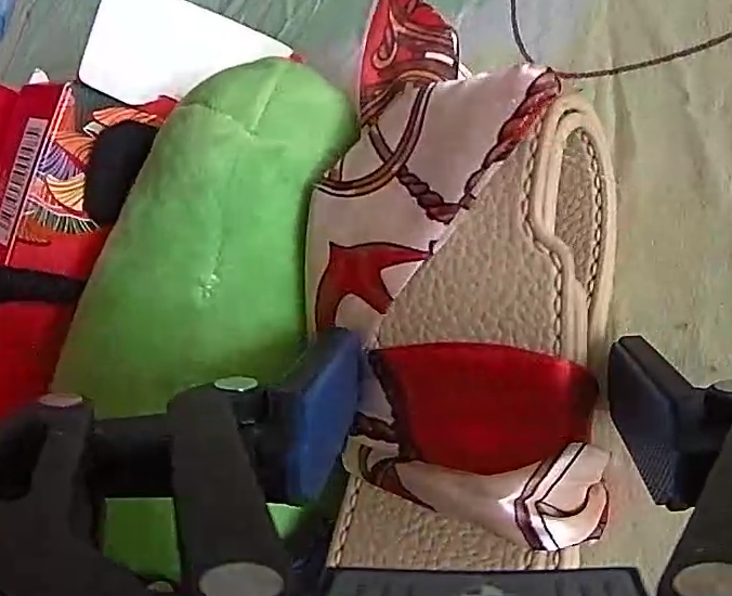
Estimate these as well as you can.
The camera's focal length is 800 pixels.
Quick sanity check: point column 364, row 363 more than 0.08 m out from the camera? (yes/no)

yes

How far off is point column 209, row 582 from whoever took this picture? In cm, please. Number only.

6.4

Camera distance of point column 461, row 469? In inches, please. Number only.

5.1

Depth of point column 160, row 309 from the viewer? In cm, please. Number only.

16.7

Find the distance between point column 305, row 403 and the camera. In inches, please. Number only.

4.2

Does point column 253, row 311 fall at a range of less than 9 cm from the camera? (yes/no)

no

